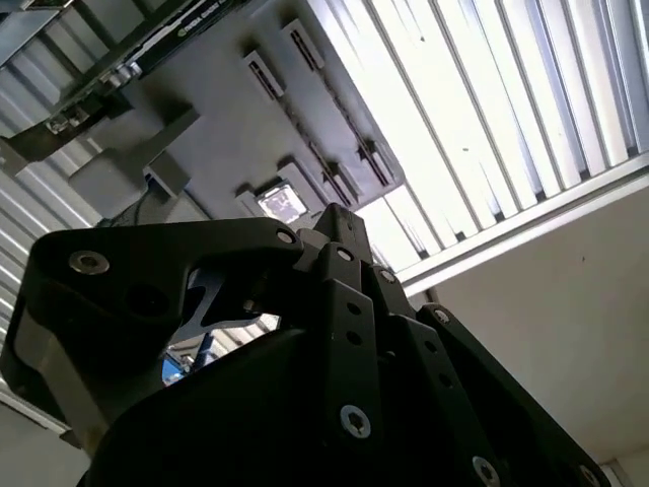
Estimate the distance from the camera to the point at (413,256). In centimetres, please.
roughly 40.4 cm
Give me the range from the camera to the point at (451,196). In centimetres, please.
roughly 36.8 cm
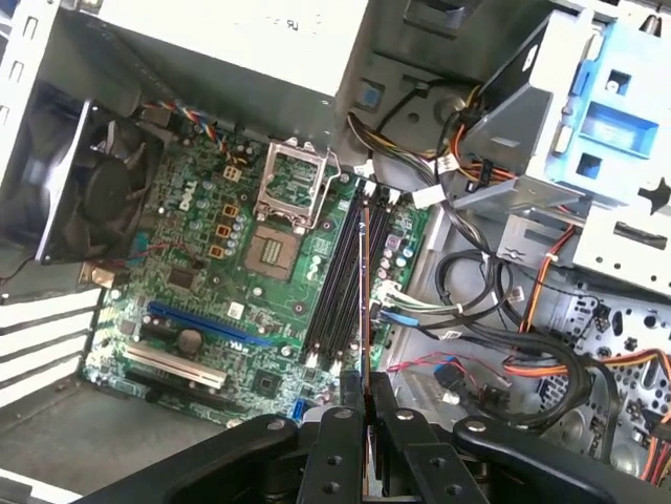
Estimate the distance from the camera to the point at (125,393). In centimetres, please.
roughly 36.8 cm
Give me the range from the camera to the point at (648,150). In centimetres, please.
roughly 20.3 cm
